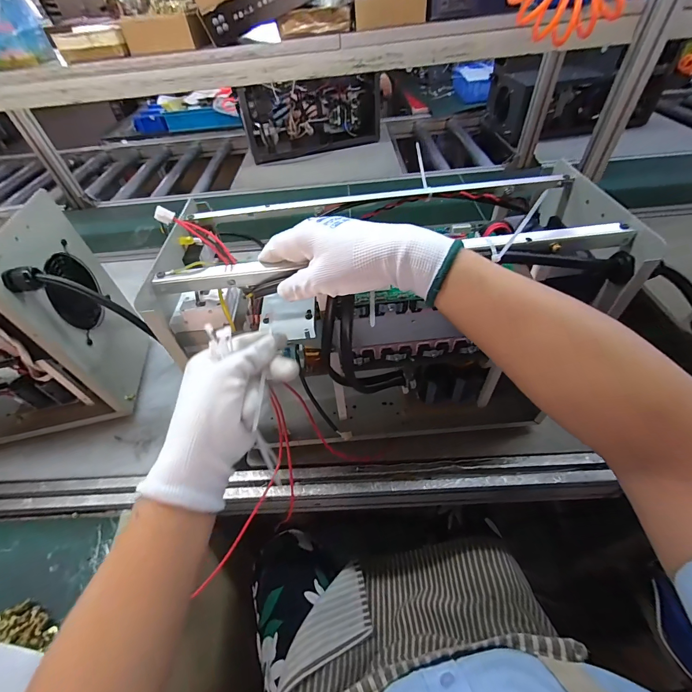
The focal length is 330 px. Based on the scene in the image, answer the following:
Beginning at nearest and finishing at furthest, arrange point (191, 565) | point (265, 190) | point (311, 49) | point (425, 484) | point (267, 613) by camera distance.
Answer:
point (191, 565), point (425, 484), point (267, 613), point (311, 49), point (265, 190)

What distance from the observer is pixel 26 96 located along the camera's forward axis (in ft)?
2.235

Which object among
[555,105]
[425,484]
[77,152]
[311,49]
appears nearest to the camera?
[425,484]

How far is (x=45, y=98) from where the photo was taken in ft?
2.266

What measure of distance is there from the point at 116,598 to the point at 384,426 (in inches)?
14.57

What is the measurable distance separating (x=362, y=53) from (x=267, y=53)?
0.180 meters

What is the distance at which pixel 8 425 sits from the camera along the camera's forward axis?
565 millimetres

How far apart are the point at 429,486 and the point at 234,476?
0.284 m

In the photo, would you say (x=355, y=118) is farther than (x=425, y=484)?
Yes

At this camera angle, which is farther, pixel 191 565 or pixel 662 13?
pixel 662 13

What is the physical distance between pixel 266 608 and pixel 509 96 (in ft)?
5.479

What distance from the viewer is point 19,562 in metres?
0.431

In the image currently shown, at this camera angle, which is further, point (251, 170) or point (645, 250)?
point (251, 170)

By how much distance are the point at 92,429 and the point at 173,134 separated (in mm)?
1698

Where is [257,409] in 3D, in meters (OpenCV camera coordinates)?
(-0.069, 0.050, 0.261)

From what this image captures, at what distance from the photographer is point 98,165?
1.635 metres

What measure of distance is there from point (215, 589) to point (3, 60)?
110.8 cm

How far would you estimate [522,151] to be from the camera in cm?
105.2

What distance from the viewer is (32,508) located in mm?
484

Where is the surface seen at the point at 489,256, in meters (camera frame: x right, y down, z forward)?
(0.129, -0.080, 0.298)

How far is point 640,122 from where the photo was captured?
4.333 feet

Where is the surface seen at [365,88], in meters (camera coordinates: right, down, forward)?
(0.075, -0.990, 1.282)

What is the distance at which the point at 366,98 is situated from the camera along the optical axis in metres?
1.296
